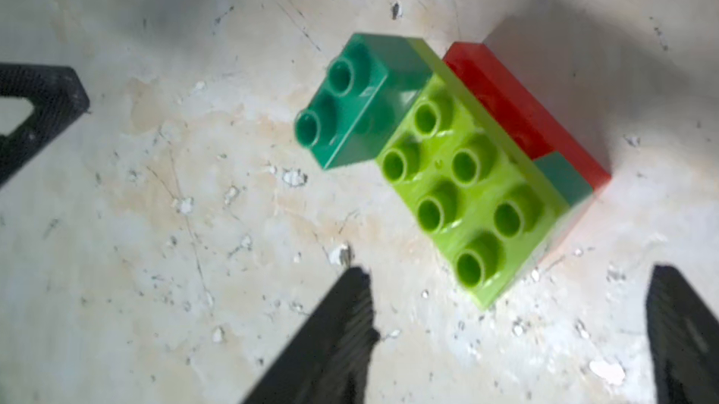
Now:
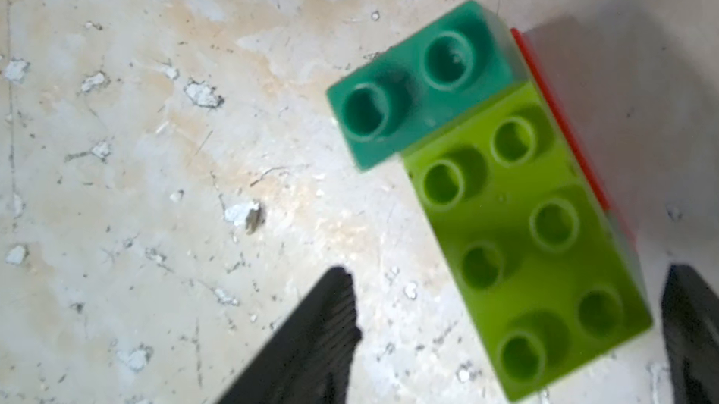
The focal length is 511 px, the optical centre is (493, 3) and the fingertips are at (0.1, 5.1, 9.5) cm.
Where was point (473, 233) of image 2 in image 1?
[421, 193]
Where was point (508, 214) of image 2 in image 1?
[439, 172]
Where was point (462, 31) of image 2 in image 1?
[348, 54]
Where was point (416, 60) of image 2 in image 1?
[328, 84]
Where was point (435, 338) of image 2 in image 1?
[489, 306]
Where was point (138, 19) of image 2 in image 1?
[244, 140]
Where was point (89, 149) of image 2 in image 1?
[240, 244]
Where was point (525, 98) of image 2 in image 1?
[433, 86]
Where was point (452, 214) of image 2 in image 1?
[404, 185]
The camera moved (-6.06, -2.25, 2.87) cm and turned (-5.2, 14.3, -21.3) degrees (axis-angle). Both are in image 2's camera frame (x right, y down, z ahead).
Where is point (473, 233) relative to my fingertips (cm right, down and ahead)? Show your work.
In image 1: (421, 193)
Lens distortion: small
Corrected for the turn = (421, 193) rotated by (5.2, -14.3, 21.3) degrees = (228, 91)
Disparity in x = 228 - 473 = -245 px
Pixels from centre = 228 - 493 = -265 px
Depth = (focal length * move right - pixels from centre * move ahead) / disparity = (511 * (-6.06) - (-265) * 2.87) / (-245) = (-3096.66 - (-760.55)) / (-245) = -2336.11 / (-245) = 9.5 cm
Right of the camera: about -0.4 cm
Down from the camera: about 4.0 cm
From the fingertips = (right, down, depth) - fingertips = (-0.4, 4.0, 9.5) - (0.1, 5.1, 9.5) = (-0.5, -1.1, 0.0) cm
Would closing now pinch that exact spot? yes
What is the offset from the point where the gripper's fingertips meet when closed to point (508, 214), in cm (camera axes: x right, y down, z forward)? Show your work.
In image 1: (439, 172)
Lens distortion: small
Corrected for the turn = (439, 172) rotated by (5.2, -14.3, 21.3) degrees = (256, 77)
Disparity in x = 256 - 508 = -252 px
Pixels from centre = 256 - 493 = -237 px
Depth = (focal length * move right - pixels from centre * move ahead) / disparity = (511 * (-6.06) - (-237) * 2.87) / (-252) = (-3096.66 - (-680.19)) / (-252) = -2416.47 / (-252) = 9.6 cm
Right of the camera: about 0.3 cm
Down from the camera: about 3.7 cm
From the fingertips = (right, down, depth) - fingertips = (0.3, 3.7, 9.6) - (0.1, 5.1, 9.5) = (0.2, -1.4, 0.1) cm
Would closing now pinch that exact spot? maybe
